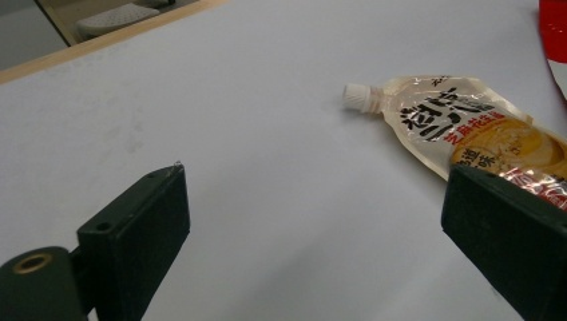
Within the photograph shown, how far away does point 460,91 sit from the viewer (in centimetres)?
21.2

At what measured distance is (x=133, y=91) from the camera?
0.267 metres

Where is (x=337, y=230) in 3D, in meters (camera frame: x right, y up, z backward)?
(0.030, -0.039, -0.161)

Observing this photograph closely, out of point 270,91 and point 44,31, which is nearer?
point 270,91

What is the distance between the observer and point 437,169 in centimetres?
17.1

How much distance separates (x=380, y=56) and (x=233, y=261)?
0.216m

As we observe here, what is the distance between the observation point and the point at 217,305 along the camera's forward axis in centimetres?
14.2

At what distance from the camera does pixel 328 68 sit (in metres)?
0.259

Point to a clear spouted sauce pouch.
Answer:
(454, 121)

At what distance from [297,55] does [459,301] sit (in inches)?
9.05

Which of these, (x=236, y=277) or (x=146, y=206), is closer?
(x=146, y=206)

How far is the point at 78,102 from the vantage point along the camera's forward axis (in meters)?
0.264

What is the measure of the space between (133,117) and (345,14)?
0.804 feet

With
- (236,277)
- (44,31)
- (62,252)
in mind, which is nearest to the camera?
(62,252)

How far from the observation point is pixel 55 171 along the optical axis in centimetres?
21.1

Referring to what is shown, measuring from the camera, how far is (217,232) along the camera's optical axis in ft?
0.551

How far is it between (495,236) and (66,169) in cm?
25.5

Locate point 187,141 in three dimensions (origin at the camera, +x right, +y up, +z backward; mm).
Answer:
(-72, 15, -218)
